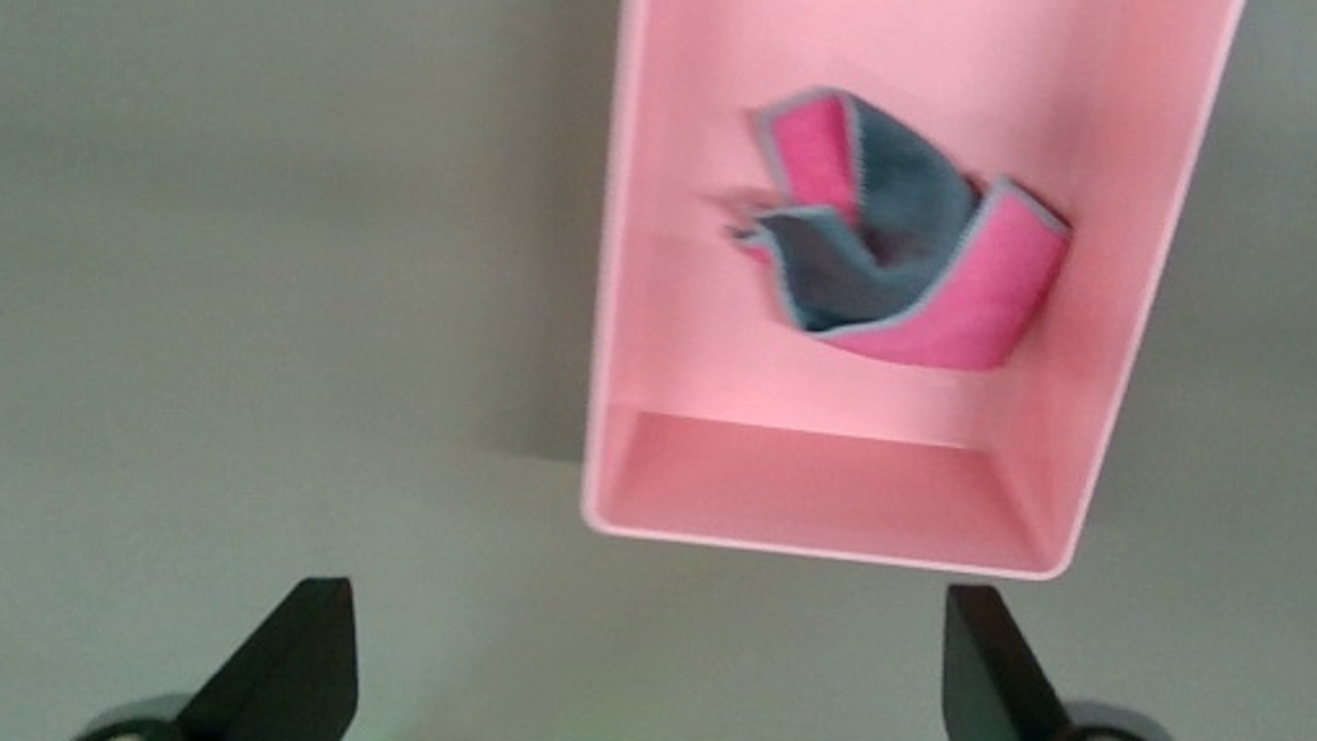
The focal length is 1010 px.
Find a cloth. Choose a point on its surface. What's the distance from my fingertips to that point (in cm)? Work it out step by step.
Where the fingertips would meet: pixel (661, 607), depth ≈ 16.4 cm
Cloth: pixel (890, 239), depth ≈ 52.3 cm
Forward = object depth − fingertip depth = 52.3 − 16.4 = 35.9 cm
Right of the fingertips ≈ 9.5 cm
Down from the fingertips ≈ -6.1 cm
Distance = √(forward² + right² + down²) = √(35.9² + 9.5² + (-6.1)²) = 37.6 cm
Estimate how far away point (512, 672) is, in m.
0.660
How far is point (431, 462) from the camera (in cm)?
60.1
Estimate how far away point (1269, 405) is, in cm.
58.1
